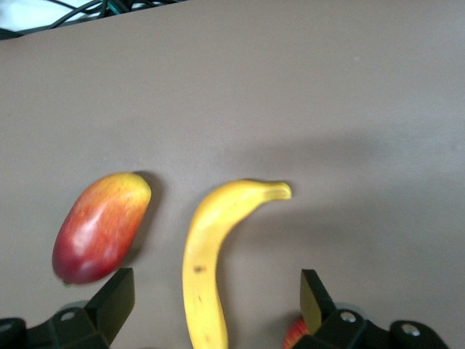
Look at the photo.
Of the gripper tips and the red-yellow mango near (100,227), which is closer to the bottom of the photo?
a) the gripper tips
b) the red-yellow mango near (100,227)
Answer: a
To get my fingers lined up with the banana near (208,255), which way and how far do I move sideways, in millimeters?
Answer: left: 14 millimeters
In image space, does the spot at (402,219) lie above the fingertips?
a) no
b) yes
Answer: b
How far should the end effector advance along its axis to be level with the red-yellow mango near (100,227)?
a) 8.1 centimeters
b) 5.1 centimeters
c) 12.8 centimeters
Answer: a
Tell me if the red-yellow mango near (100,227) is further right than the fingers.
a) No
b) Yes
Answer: a
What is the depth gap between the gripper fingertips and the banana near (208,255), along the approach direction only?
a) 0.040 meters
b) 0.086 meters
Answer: b
